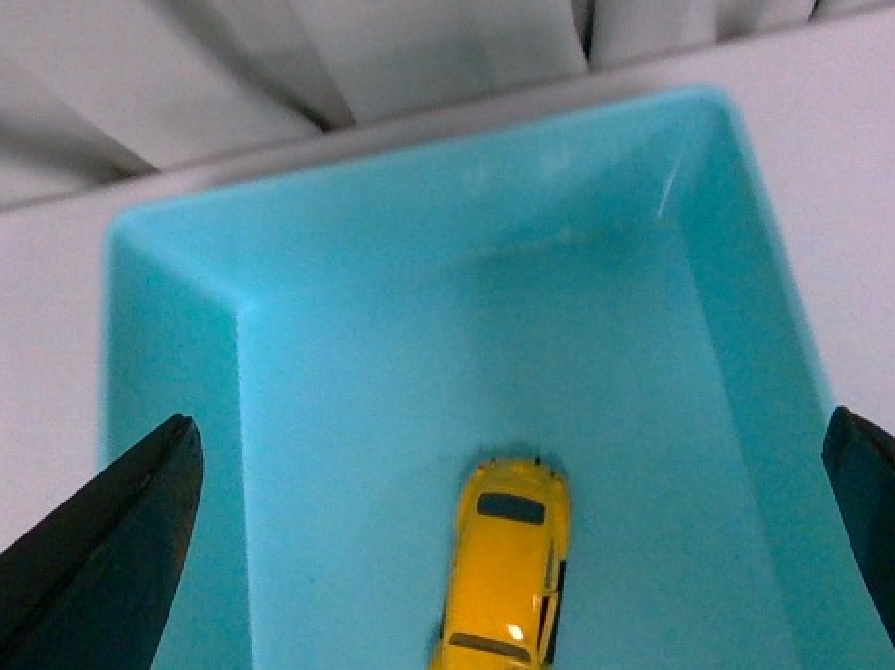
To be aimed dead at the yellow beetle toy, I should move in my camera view down.
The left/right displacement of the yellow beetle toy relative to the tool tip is 2.0 cm right.
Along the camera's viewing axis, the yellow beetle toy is 28.6 cm out.
